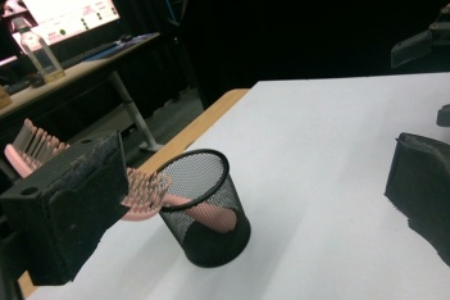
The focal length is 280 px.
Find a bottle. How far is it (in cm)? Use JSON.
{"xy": [40, 54], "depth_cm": 113.2}
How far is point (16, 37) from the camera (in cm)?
130.9
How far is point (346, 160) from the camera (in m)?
0.378
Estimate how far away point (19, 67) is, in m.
1.352
